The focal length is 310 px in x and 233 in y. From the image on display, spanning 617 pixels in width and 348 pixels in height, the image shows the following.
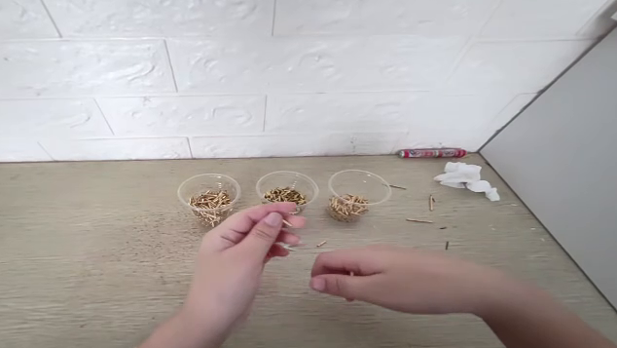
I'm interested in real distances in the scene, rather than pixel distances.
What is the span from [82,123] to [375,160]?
1.362ft

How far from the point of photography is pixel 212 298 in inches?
7.33

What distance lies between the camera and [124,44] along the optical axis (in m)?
0.28

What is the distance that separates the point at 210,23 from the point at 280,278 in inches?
12.98

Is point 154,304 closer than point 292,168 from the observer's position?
Yes

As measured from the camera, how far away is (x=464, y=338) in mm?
300

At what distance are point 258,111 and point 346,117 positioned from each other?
11.7cm

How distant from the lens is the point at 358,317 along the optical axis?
0.959 ft

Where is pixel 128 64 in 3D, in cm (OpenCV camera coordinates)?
(-18.6, -14.9, 30.0)

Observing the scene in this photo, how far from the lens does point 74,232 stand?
1.006 ft

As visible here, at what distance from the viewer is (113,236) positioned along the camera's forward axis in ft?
1.02

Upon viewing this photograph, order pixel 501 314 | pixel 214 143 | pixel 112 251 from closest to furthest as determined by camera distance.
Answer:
pixel 501 314
pixel 112 251
pixel 214 143

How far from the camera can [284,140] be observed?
1.484 feet

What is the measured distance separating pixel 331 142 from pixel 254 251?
0.997 feet

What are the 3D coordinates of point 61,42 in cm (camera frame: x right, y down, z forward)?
(-23.5, -16.7, 26.7)

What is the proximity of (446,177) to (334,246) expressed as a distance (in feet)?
0.71

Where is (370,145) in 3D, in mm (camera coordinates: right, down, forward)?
(87, -54, 492)

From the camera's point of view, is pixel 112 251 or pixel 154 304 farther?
pixel 112 251

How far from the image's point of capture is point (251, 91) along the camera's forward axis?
36.4 cm

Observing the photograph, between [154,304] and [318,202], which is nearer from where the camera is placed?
[154,304]

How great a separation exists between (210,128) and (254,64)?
0.402 ft

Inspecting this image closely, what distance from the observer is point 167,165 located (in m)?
0.42

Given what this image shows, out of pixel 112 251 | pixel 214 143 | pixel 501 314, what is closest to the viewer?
pixel 501 314
